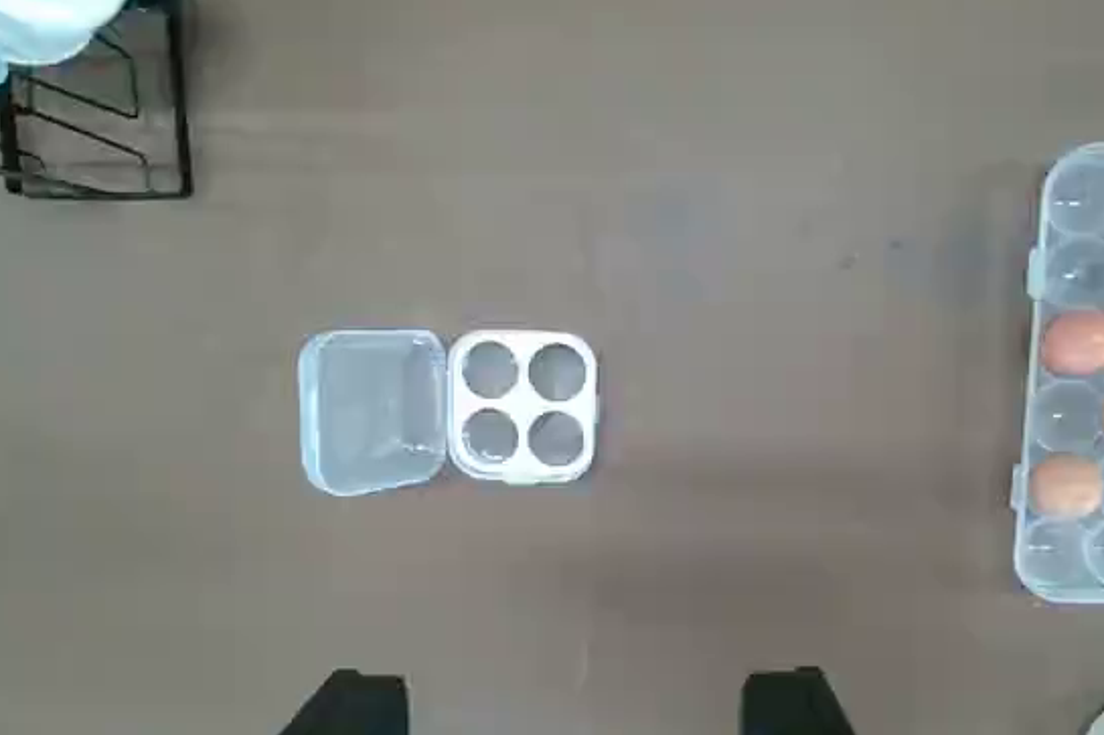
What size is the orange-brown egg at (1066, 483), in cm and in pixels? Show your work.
Actual size ≈ 4.2 cm
Opposite edges: (1066, 456), (1066, 519)
Size in the image = 519 - 456 = 63 px
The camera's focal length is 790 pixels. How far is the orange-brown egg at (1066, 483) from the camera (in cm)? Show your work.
Distance from the camera = focal length × actual size / size in the image = 790 × 4.2 / 63 = 52.7 cm
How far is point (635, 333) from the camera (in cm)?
56.0
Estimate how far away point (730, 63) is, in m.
0.528
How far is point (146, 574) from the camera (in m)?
0.608
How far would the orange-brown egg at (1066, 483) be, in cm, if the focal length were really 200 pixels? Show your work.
Distance from the camera = focal length × actual size / size in the image = 200 × 4.2 / 63 = 13.3 cm
